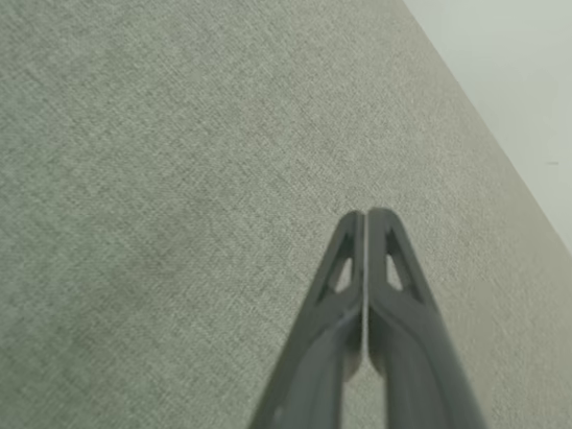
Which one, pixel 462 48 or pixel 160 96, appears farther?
pixel 462 48

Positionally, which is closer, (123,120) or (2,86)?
(2,86)

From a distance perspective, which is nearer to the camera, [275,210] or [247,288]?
[247,288]

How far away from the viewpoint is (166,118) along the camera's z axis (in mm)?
210

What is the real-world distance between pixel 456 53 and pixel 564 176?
21.8cm

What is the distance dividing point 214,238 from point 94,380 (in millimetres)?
67

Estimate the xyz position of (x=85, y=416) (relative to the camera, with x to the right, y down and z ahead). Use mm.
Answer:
(-55, 57, 150)

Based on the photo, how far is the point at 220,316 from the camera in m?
0.19

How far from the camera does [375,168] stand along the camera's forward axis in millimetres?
285

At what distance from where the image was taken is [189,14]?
0.24m

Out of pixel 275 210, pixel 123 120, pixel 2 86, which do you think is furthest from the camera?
pixel 275 210

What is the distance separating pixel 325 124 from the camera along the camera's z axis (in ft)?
0.92

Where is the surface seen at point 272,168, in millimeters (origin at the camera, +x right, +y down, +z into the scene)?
(-5, -22, 241)

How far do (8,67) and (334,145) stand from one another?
155 millimetres

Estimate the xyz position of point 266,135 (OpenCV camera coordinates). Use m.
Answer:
(-0.008, -0.038, 0.247)

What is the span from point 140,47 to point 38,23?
0.04m

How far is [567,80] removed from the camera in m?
0.57

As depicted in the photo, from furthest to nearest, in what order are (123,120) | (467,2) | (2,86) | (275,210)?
1. (467,2)
2. (275,210)
3. (123,120)
4. (2,86)

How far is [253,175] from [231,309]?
64 millimetres

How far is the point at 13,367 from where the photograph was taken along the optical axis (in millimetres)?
144

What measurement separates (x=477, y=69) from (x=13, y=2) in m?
0.54

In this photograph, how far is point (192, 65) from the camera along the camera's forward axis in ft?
0.76

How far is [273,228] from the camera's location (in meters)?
0.23
